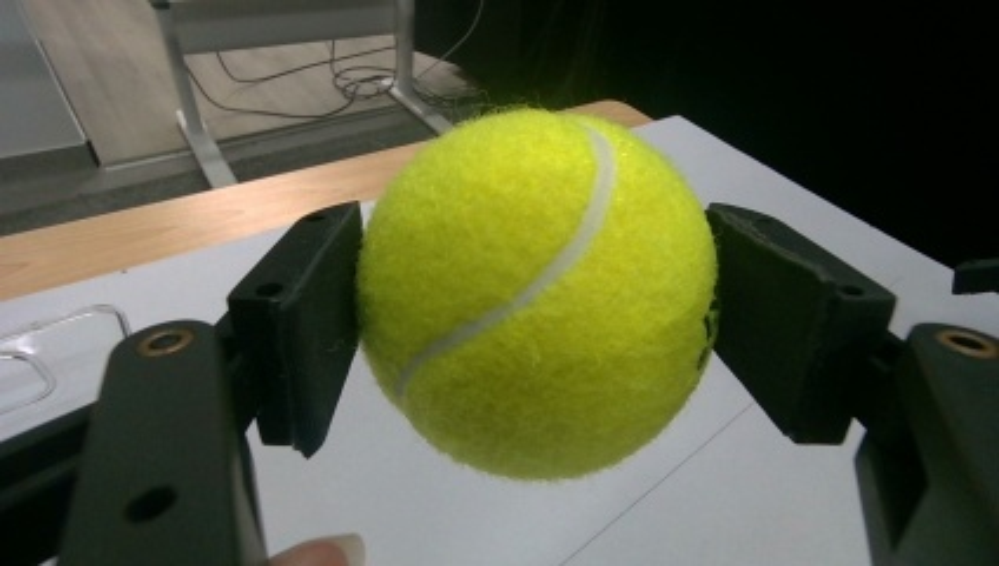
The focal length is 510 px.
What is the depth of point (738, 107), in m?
1.18
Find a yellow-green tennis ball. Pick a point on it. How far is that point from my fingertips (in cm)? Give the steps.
Where the fingertips would meet: pixel (521, 260), depth ≈ 10.8 cm
Yellow-green tennis ball: pixel (536, 270), depth ≈ 7.9 cm
Ahead = object depth - fingertip depth = 7.9 - 10.8 = -2.9 cm
Right of the fingertips ≈ 0.1 cm
Down from the fingertips ≈ 0.3 cm
Straight-line distance = √(ahead² + right² + down²) = √((-2.9)² + 0.1² + 0.3²) = 2.9 cm
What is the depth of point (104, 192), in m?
1.44
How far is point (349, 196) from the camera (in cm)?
46.5
